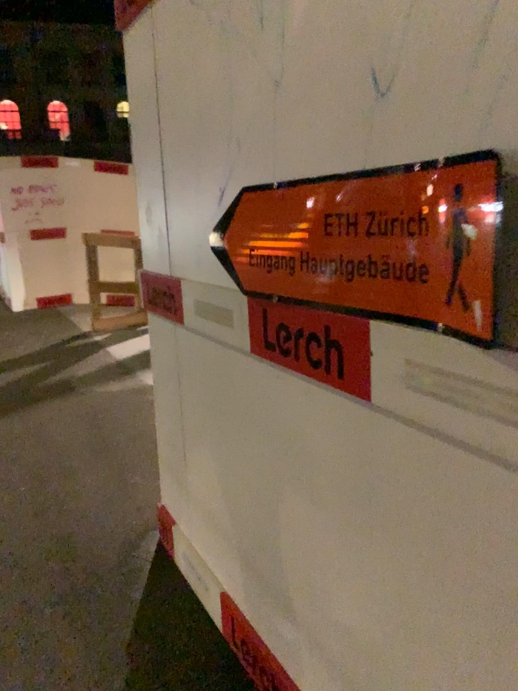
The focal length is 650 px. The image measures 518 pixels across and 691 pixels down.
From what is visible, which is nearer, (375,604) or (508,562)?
(508,562)

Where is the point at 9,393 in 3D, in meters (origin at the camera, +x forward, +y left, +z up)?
(4.98, 1.91, -0.36)

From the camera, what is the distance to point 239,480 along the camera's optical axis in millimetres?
1802

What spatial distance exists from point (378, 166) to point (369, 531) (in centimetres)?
67

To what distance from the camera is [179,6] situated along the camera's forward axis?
1.73 metres

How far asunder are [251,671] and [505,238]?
4.87 ft

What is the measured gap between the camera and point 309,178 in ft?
4.08

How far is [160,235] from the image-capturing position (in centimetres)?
206

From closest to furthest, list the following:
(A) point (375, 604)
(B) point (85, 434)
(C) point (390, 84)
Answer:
1. (C) point (390, 84)
2. (A) point (375, 604)
3. (B) point (85, 434)

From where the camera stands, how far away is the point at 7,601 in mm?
2319

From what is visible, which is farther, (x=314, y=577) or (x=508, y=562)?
(x=314, y=577)

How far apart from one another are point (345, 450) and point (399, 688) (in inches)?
17.4

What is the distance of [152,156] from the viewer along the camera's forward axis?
2085 mm

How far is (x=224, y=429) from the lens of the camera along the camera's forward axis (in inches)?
73.6

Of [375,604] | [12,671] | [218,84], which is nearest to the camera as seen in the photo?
[375,604]

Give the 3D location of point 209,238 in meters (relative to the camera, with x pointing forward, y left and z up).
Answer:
(1.66, 0.13, 0.27)

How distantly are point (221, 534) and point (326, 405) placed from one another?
2.79ft

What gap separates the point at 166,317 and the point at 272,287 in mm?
876

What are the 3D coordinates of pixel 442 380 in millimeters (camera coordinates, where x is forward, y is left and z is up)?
(944, -266, -51)

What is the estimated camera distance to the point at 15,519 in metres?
2.92

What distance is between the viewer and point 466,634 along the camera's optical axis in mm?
1015

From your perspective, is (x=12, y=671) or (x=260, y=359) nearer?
(x=260, y=359)

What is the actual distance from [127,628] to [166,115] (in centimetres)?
164
